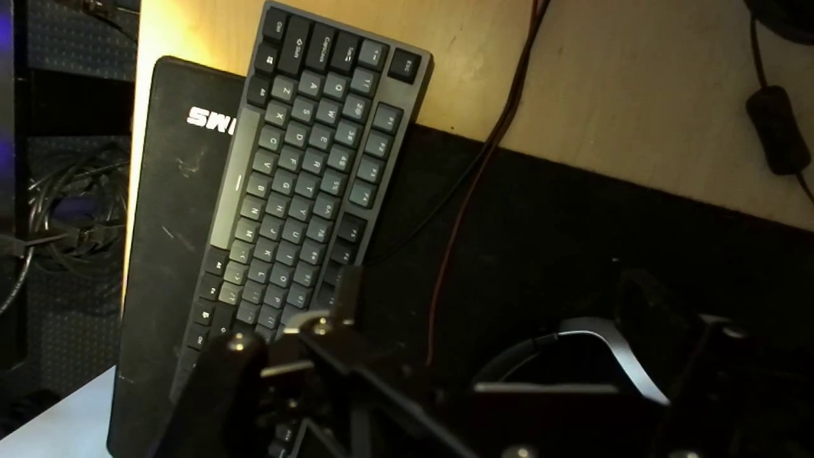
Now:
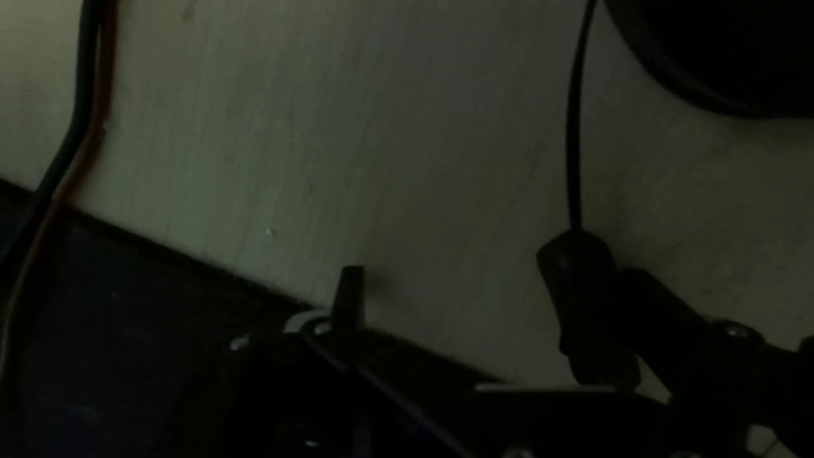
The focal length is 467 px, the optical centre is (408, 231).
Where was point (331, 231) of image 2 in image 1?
[620, 133]
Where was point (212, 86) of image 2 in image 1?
[568, 76]
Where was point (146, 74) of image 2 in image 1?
[540, 76]
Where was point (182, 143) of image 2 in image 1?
[553, 103]
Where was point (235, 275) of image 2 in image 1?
[572, 164]
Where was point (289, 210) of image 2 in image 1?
[600, 126]
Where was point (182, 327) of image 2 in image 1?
[546, 196]
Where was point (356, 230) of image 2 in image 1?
[632, 131]
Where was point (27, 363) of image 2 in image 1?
[464, 230]
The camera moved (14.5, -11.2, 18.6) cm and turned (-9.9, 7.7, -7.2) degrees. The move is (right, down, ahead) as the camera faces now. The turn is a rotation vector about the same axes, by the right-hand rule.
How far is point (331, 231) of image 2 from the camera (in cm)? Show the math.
Match in image 1: (620, 133)
Lens distortion: small
With the camera's turn undone = (620, 133) rotated by (9.9, -7.7, 7.2) degrees = (571, 77)
Disparity in x = 571 - 331 = 240 px
Pixels from centre = 571 - 408 = 163 px
Depth = (focal length * move right - pixels from centre * move ahead) / disparity = (467 * 14.5 - 163 * 18.6) / 240 = (6771.5 - 3031.8) / 240 = 3739.7 / 240 = 15.6 cm
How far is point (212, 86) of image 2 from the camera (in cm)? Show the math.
Match in image 1: (568, 76)
Lens distortion: small
With the camera's turn undone = (568, 76) rotated by (9.9, -7.7, 7.2) degrees = (533, 7)
Disparity in x = 533 - 212 = 321 px
Pixels from centre = 533 - 408 = 125 px
Depth = (focal length * move right - pixels from centre * move ahead) / disparity = (467 * 14.5 - 125 * 18.6) / 321 = (6771.5 - 2325) / 321 = 4446.5 / 321 = 13.9 cm
